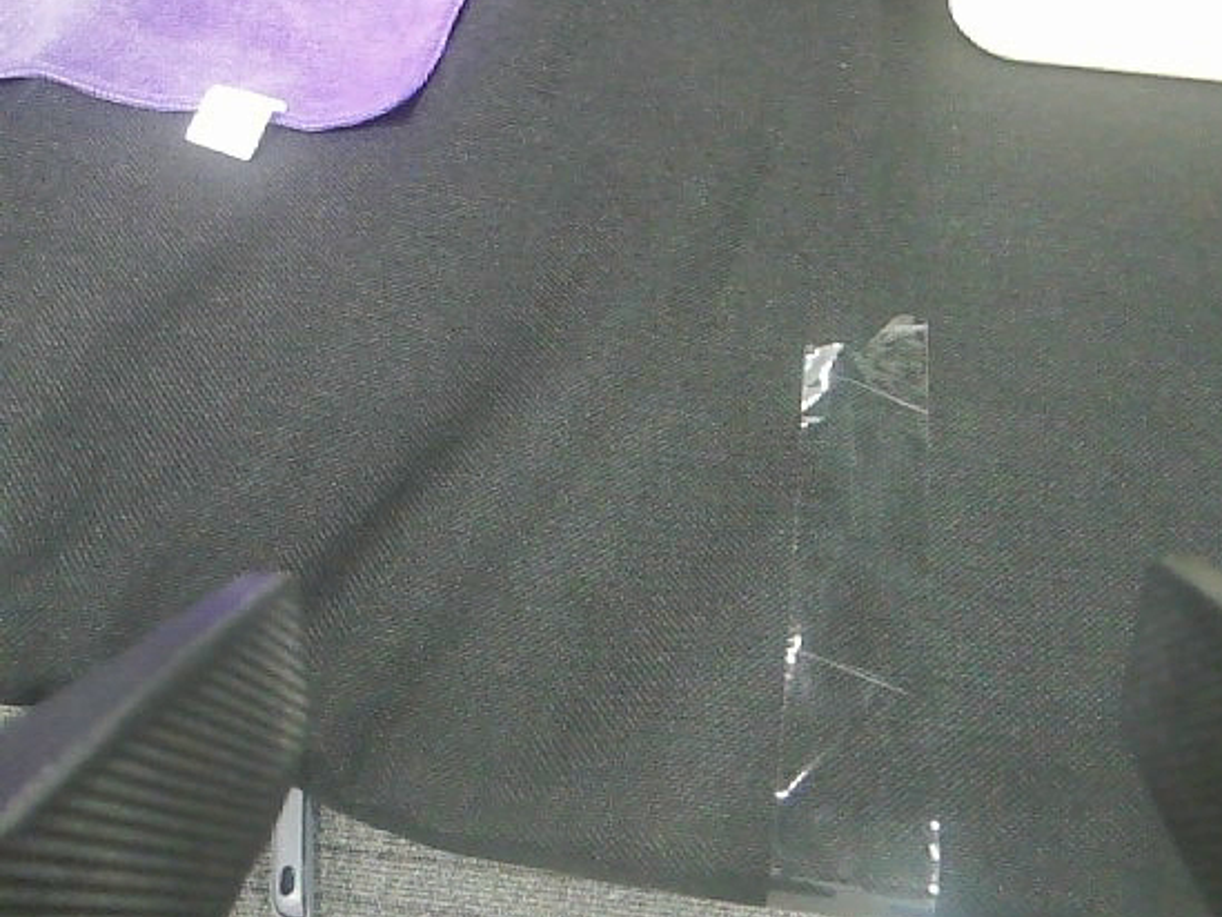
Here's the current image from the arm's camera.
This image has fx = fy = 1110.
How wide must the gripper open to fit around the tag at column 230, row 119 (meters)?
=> roughly 0.029m
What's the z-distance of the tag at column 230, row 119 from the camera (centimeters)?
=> roughly 44.7cm
